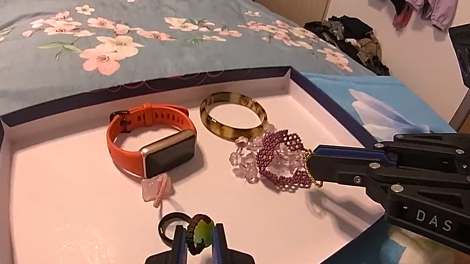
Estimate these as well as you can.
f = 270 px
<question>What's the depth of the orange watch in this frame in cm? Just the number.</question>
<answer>17</answer>
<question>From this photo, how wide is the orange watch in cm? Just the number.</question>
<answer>6</answer>
